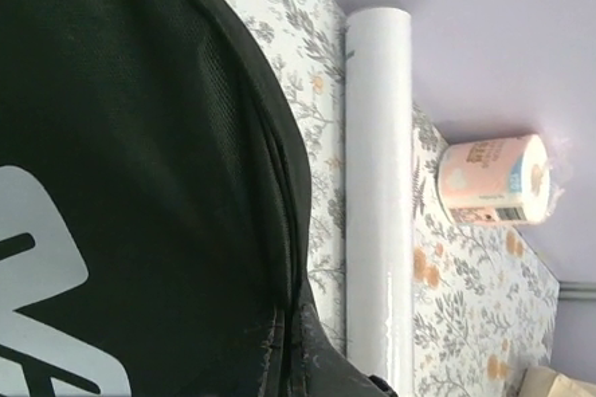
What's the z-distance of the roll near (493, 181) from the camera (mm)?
approx. 618 mm
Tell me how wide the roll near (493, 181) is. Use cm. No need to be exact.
approx. 14 cm
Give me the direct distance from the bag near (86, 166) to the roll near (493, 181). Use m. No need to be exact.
approx. 0.54 m
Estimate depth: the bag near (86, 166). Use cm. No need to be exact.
approx. 18 cm
